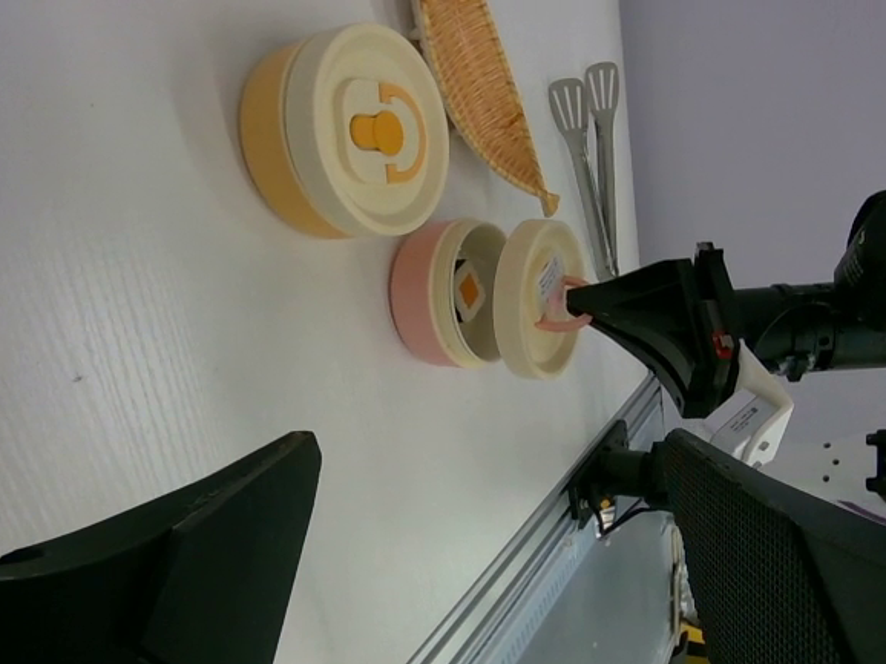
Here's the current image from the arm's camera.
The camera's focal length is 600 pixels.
> Where in the image can you see a tan woven dish?
[477, 92]
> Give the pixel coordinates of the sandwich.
I can't find the sandwich in this picture.
> Could you tell me the width of the mustard-yellow box?
Around 0.126 m.
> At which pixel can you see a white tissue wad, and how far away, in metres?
This image doesn't seem to have a white tissue wad in it.
> At which pixel can you see a pink box, and how far away, in metres?
[417, 292], 0.429 m
